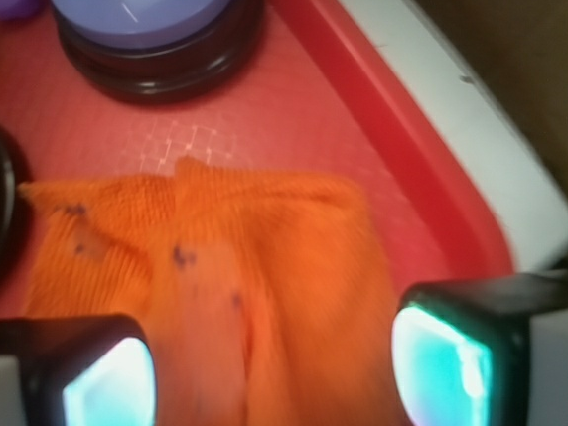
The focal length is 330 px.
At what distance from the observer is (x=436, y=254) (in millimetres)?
128

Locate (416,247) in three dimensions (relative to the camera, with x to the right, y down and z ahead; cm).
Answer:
(5.2, 1.4, 12.8)

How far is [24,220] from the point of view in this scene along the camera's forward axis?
0.121 meters

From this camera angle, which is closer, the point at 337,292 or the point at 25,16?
the point at 337,292

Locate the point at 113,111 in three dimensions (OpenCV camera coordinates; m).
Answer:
(-0.070, -0.042, 0.130)

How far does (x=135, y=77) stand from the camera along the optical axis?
0.405ft

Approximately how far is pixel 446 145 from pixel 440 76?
0.054 metres

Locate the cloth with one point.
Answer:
(223, 270)

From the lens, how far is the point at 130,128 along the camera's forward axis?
130 millimetres

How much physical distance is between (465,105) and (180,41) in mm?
127

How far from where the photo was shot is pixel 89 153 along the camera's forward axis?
127 mm

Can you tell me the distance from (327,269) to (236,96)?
82mm

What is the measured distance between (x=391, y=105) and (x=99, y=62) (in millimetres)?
112

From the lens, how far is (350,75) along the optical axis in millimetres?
128

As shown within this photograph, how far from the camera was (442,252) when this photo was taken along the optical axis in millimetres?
128

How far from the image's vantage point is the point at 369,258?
0.106m

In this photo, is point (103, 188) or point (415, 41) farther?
point (415, 41)
